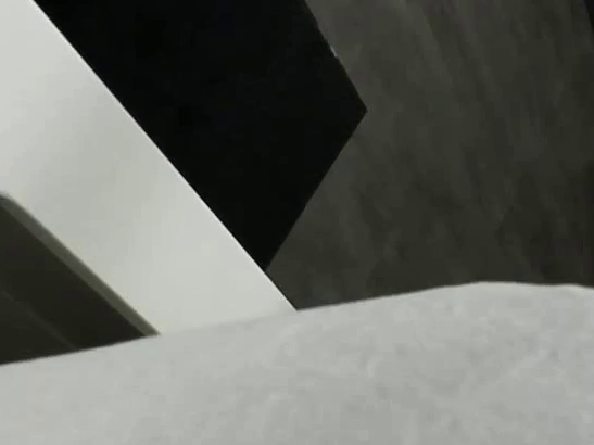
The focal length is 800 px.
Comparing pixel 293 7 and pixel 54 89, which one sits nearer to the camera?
pixel 54 89

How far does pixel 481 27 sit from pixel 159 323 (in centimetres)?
211.8

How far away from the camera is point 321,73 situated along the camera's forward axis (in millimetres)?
1852

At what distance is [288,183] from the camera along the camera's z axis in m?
1.796

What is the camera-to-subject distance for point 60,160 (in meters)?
0.443

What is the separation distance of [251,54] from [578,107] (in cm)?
176.4

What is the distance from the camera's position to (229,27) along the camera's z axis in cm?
164.2

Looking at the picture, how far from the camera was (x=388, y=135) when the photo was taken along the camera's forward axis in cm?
209.8

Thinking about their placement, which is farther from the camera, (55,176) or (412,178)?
(412,178)

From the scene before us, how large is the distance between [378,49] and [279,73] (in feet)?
1.290

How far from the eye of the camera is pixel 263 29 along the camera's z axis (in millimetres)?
1707

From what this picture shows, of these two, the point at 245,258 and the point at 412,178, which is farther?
the point at 412,178

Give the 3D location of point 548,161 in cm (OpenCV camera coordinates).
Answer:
(92.4, -22.8, 283.9)

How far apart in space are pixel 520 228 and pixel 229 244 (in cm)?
233.8

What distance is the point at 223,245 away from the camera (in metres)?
0.531

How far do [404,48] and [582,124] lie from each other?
4.133ft

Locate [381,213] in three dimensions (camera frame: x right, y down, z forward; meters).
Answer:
(0.226, -0.025, 2.103)

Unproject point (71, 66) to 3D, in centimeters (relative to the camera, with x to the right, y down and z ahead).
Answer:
(-11.6, -8.1, 44.4)

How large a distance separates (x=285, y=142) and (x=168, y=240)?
50.99 inches

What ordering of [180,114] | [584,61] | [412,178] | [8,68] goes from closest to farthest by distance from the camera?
[8,68] < [180,114] < [412,178] < [584,61]

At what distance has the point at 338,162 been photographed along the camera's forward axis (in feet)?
6.417

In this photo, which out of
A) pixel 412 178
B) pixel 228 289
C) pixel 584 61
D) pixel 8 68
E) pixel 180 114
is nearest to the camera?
pixel 8 68

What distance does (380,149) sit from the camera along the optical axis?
207.9 cm
